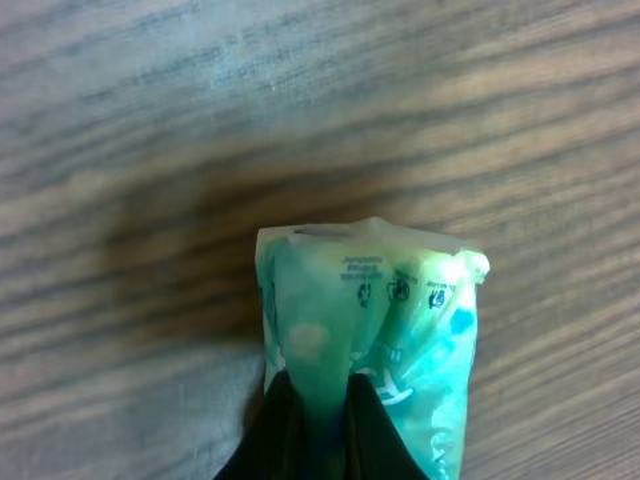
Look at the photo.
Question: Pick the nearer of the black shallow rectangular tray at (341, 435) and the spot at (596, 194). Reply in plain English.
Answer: I don't see a black shallow rectangular tray.

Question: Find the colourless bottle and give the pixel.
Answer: The camera can't see the colourless bottle from here.

Question: Tell me how much more distant the spot at (128, 283) is than the spot at (268, 398). Reply in plain English.
Answer: 23mm.

Question: How far is the spot at (486, 118) away from the spot at (392, 175)? Reply in plain English.
Answer: Looks like 28mm.

Question: Point to the packet, then give the depth in millimetres.
Answer: (371, 314), 85mm

